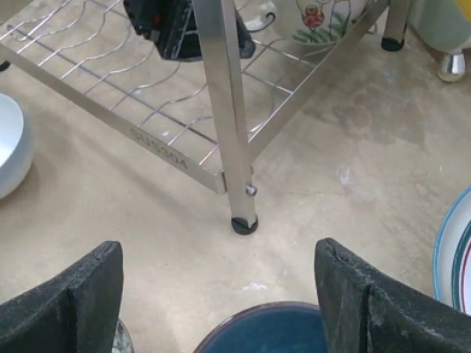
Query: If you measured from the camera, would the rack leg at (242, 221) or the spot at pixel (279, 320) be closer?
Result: That would be the spot at pixel (279, 320).
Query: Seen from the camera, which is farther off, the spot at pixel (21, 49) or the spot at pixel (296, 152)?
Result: The spot at pixel (21, 49) is further away.
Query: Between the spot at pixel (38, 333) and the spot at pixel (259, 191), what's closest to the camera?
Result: Looks like the spot at pixel (38, 333).
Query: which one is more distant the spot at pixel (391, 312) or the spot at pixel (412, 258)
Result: The spot at pixel (412, 258), it's more distant.
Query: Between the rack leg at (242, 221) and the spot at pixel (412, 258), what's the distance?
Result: Roughly 14.0cm.
